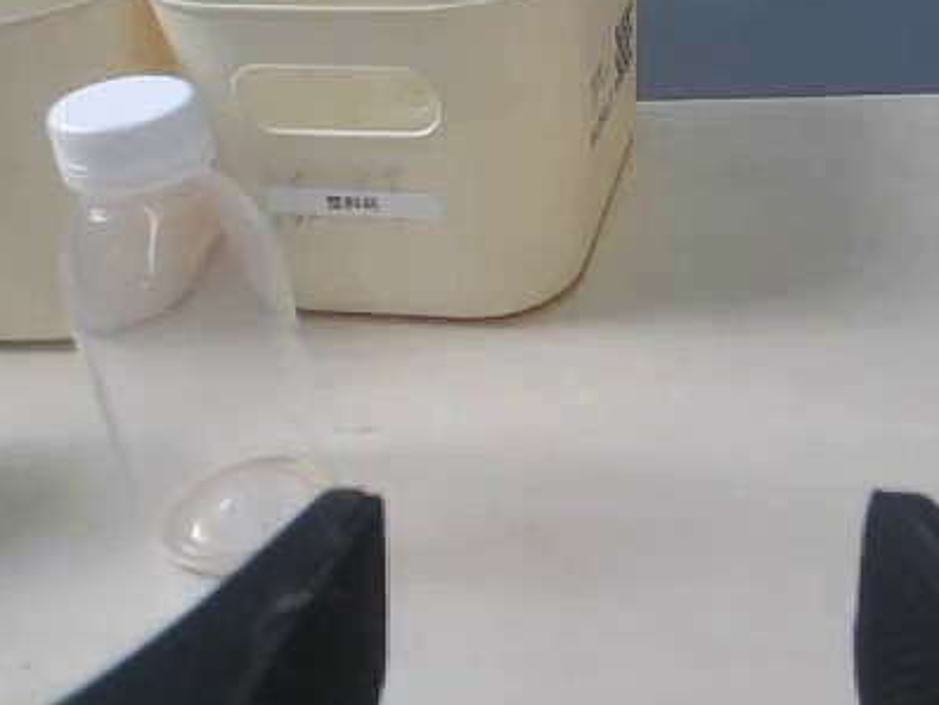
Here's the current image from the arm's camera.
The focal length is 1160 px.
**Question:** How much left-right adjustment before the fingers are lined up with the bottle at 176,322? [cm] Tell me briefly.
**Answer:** About 12.5 cm to the left, I think.

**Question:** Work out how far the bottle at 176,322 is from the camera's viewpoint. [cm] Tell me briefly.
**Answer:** It's 32.9 cm away.

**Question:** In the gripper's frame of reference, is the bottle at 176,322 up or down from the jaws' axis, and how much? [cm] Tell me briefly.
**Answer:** It's 6.0 cm down in the gripper's frame.

